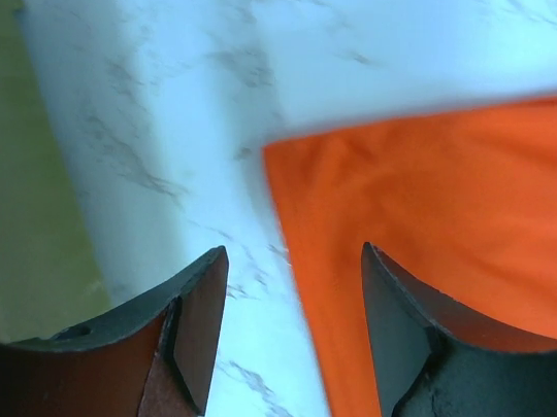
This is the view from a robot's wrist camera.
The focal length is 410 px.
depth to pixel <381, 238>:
8.5 in
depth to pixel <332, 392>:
9.8 in
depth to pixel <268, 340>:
9.6 in
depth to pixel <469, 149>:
7.7 in
